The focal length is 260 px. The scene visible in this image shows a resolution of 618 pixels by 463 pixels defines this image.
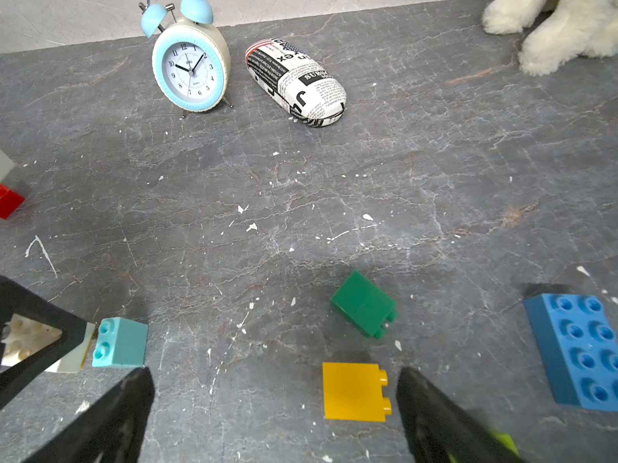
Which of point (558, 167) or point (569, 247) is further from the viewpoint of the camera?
point (558, 167)

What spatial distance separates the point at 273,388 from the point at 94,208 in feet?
0.885

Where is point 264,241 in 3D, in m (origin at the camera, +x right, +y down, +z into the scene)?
(-0.045, 0.009, 0.247)

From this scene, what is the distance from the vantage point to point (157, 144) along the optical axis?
30.8 cm

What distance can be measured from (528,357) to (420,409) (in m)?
0.169

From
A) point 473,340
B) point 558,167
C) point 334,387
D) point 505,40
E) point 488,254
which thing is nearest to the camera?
point 334,387

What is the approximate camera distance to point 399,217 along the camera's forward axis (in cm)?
25.3

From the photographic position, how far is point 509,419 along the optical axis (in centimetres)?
18.7

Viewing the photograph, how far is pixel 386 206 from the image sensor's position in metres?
0.258

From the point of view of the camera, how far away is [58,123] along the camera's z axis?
338 mm

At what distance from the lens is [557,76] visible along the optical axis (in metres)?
0.317

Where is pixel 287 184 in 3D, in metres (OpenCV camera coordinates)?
(-0.025, -0.047, 0.274)

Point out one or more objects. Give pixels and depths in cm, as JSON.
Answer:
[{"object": "loose green brick", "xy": [362, 304], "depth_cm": 20.5}, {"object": "loose yellow brick", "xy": [353, 390], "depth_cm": 18.0}, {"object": "blue eight-stud brick", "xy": [583, 353], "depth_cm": 18.1}]

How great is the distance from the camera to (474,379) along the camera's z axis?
0.645 ft

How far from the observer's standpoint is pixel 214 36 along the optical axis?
0.274 metres

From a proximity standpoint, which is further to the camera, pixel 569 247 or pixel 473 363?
pixel 569 247

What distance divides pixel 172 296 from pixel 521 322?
282 millimetres

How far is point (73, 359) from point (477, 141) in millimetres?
409
